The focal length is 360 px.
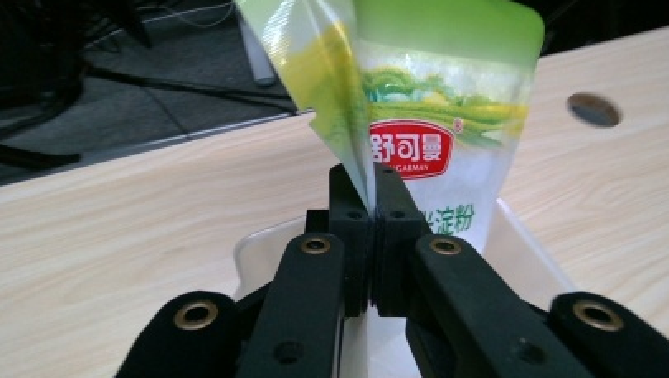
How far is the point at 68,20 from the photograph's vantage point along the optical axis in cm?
134.8

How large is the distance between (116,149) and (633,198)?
4.046ft

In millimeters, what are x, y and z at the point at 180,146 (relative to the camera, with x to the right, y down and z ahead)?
(-131, -37, 306)

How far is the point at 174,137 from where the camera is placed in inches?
44.87

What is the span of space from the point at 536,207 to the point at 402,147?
0.667ft

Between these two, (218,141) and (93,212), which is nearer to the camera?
(93,212)

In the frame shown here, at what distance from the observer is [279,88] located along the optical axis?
1.284 meters

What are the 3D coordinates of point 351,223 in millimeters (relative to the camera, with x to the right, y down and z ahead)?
(4, 8, 84)

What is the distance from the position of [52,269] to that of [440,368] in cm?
27.4

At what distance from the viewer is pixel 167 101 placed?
1.232 metres

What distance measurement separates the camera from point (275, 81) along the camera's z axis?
51.18 inches

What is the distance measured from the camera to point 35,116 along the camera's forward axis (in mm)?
1144

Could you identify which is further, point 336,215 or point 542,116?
point 542,116

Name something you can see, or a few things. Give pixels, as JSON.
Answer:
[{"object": "pouch", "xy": [433, 99]}, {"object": "container", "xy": [514, 241]}]

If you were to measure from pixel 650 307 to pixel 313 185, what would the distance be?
0.808ft

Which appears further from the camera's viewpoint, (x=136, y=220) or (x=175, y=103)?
(x=175, y=103)

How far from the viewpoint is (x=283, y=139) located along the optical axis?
313 mm

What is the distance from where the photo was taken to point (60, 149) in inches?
43.15
